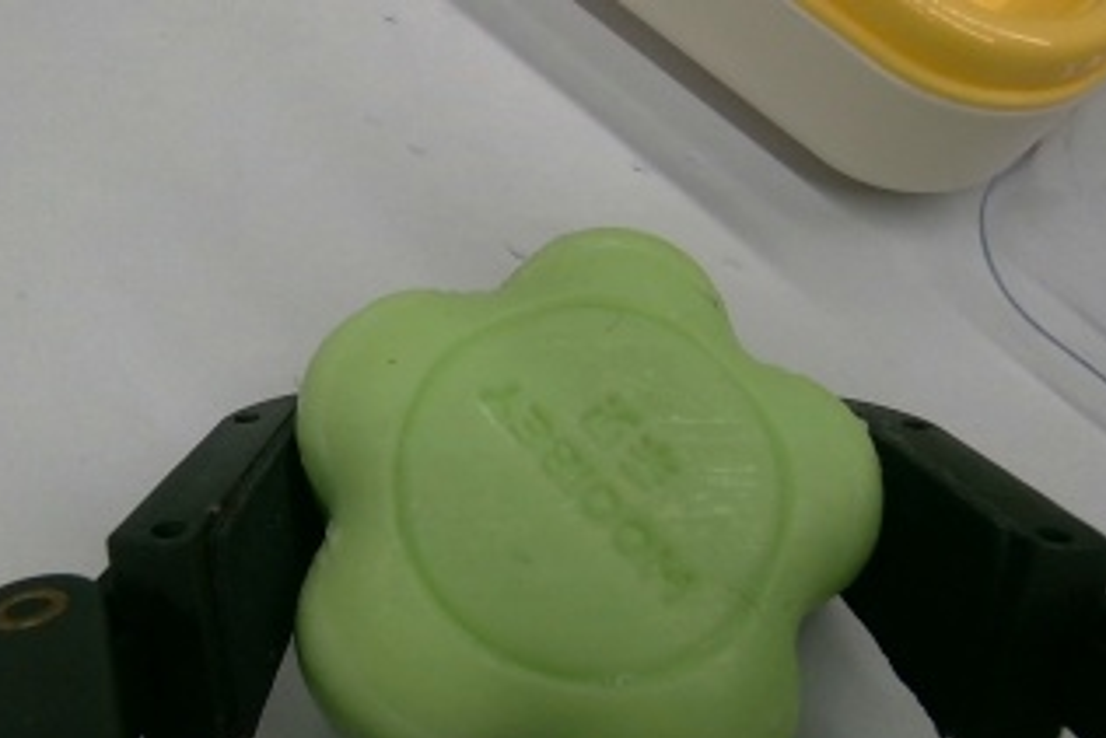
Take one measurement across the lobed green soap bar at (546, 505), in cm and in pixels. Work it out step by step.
Physical span ≈ 5.0 cm
Edge pixels: (302, 442), (840, 583)
Apparent span = sqrt((840 - 302)^2 + (583 - 442)^2) = 556 px
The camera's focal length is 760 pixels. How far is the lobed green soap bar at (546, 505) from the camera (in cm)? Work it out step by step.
Distance from the camera = focal length * physical span / apparent span = 760 * 5.0 / 556 = 6.8 cm
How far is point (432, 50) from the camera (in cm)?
13.5
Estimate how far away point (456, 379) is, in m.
0.068
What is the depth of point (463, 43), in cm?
13.6
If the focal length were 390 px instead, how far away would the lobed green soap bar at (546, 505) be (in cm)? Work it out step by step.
Distance from the camera = focal length * physical span / apparent span = 390 * 5.0 / 556 = 3.5 cm
